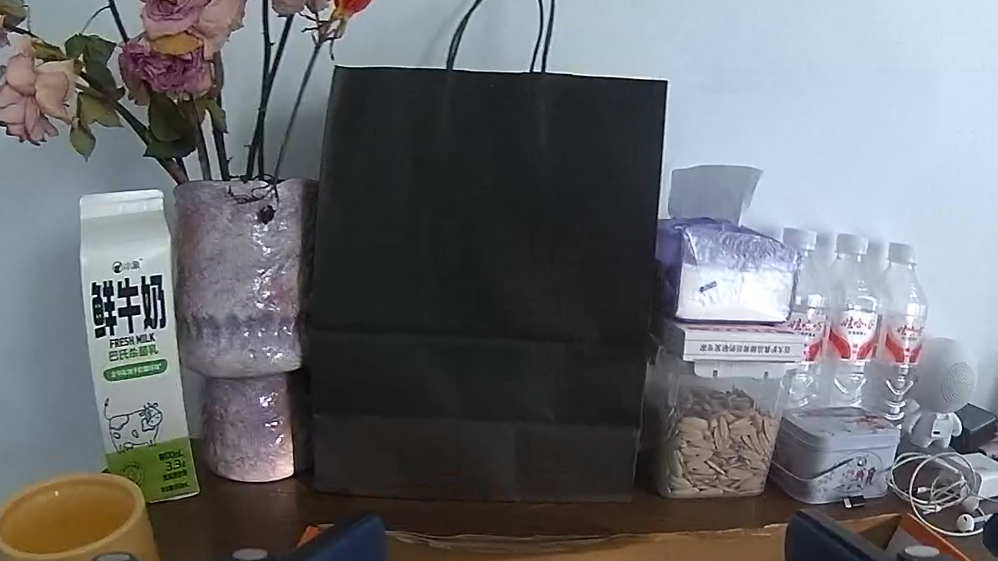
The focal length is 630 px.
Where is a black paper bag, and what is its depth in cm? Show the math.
Position in the image: (485, 245)
Opposite edges: (317, 222), (653, 244)
Size in the image = sqrt((653 - 317)**2 + (244 - 222)**2) = 337 px
Real size ~ 24.7 cm
Depth = focal length * real size / size in the image = 630 * 24.7 / 337 = 46.2 cm
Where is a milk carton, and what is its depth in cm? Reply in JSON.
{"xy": [125, 233], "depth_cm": 35.0}
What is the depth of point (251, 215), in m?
0.400
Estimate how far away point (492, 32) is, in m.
0.496
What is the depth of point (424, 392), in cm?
46.0
